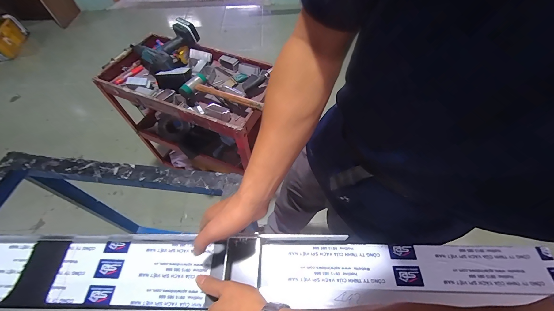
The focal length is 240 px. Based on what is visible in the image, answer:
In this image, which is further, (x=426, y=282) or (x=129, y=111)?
(x=129, y=111)

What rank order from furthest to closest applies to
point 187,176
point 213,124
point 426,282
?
point 213,124
point 187,176
point 426,282

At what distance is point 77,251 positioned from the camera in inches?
16.76

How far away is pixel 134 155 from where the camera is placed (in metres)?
1.656

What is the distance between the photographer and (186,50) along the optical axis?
1.009 m

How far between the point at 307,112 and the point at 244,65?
735mm

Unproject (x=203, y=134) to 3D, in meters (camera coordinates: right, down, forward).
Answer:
(-0.364, -0.105, 1.181)

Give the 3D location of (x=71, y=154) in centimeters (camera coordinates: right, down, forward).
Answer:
(-133.2, -0.5, 155.4)

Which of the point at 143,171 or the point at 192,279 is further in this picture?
the point at 143,171

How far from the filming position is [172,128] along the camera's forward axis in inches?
45.08

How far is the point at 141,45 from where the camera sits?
99.8 centimetres

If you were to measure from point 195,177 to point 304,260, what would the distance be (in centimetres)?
31.0

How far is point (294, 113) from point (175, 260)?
324 mm

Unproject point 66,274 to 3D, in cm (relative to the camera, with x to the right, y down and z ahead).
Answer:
(-35.7, 20.1, 40.6)

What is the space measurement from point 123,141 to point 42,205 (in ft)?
1.824

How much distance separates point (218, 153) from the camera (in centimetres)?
108.9

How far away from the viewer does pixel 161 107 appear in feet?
2.863

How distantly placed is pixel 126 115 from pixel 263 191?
103.9 cm

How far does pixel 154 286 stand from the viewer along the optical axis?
0.394 metres

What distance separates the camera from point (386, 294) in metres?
0.380

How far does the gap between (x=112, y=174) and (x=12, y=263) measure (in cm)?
22.2

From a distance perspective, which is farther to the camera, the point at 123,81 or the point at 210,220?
the point at 123,81

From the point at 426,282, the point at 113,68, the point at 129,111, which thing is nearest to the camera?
the point at 426,282
